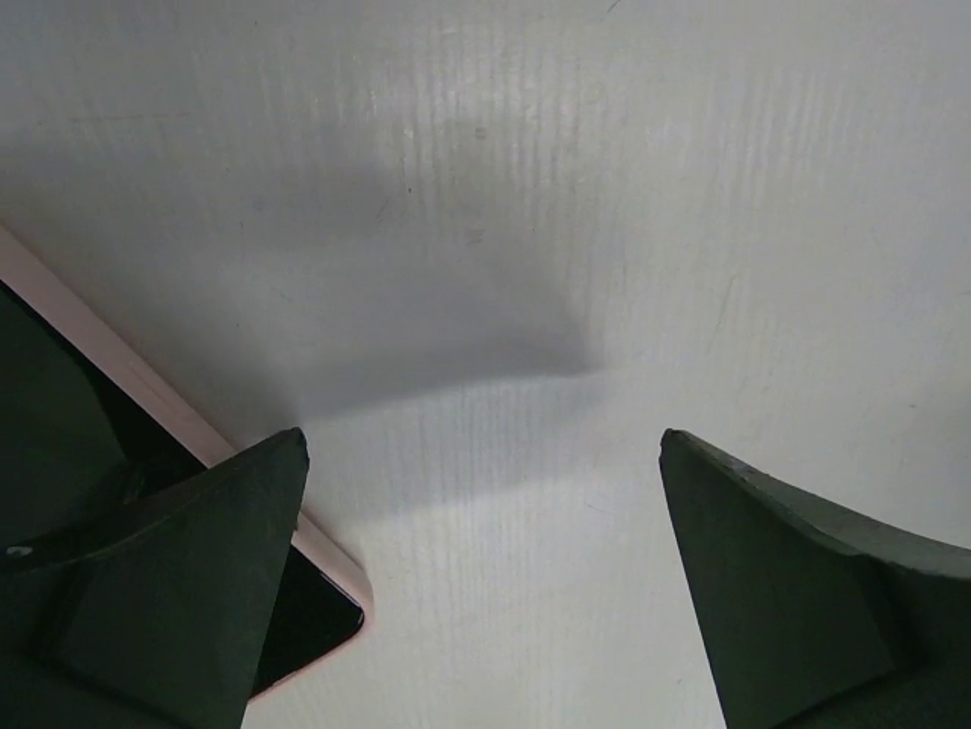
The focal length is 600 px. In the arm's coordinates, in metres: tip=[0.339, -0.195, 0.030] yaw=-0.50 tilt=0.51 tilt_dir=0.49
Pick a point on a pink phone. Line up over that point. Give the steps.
Pink phone: pixel (325, 599)
Going straight down, the gripper lands at: (464, 409)
Offset right in the image ~ -0.044 m
Offset up in the image ~ -0.049 m
Image right, in the arm's axes = (cos(yaw), sin(yaw)) = (cos(-0.50), sin(-0.50)) = (0.878, -0.479)
Image up, in the arm's axes = (-sin(yaw), cos(yaw)) = (0.479, 0.878)
Move = offset right * image right + offset up * image up = -0.044 * (0.878, -0.479) + (-0.049) * (0.479, 0.878) = (-0.062, -0.022) m
Target = tip + move = (0.339, -0.195) + (-0.062, -0.022) = (0.277, -0.217) m
Length of the move = sqrt((-0.062)**2 + (-0.022)**2) = 0.066 m
Already lined up (within 0.02 m)? 0.066 >= 0.02, so no
